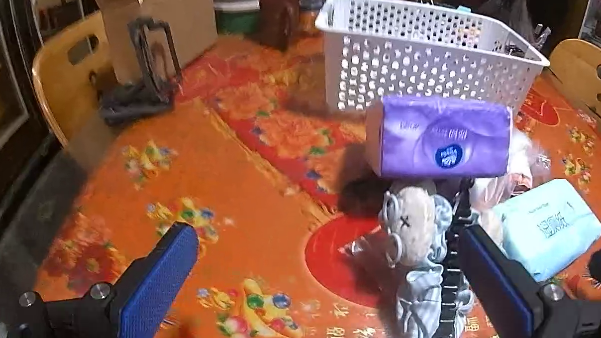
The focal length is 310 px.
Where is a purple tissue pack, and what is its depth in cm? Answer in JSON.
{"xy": [440, 145], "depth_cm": 23.6}
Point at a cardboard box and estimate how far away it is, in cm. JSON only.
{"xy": [156, 11], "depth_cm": 39.4}
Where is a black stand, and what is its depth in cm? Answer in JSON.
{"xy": [147, 80], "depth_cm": 35.3}
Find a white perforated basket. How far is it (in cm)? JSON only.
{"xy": [425, 60], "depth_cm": 32.5}
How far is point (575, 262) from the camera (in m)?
0.221
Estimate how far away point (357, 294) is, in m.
0.216
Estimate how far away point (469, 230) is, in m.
0.098
